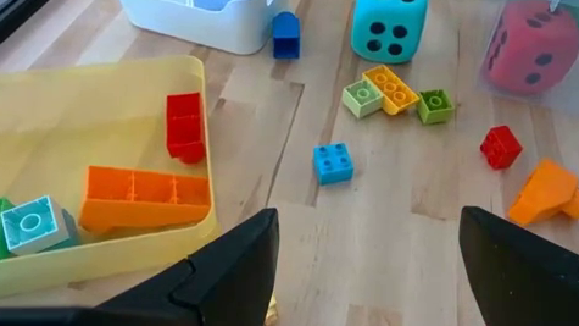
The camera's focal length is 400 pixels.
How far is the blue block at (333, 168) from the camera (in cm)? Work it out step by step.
Physical span ≈ 3.5 cm
Edge pixels: (329, 145), (336, 181)
Span in the image = √((336 − 329)² + (181 − 145)²) = 37 px
Depth = focal length × physical span ÷ span in the image = 400 × 3.5 ÷ 37 = 37.8 cm
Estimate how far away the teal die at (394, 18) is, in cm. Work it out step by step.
Physical span ≈ 7.7 cm
Edge pixels: (355, 12), (423, 23)
Span in the image = √((423 − 355)² + (23 − 12)²) = 69 px
Depth = focal length × physical span ÷ span in the image = 400 × 7.7 ÷ 69 = 44.6 cm
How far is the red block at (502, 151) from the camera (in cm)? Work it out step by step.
Physical span ≈ 3.9 cm
Edge pixels: (489, 131), (511, 164)
Span in the image = √((511 − 489)² + (164 − 131)²) = 40 px
Depth = focal length × physical span ÷ span in the image = 400 × 3.9 ÷ 40 = 39.0 cm
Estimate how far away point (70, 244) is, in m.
0.308
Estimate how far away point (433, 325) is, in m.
0.312
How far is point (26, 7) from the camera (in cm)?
49.5
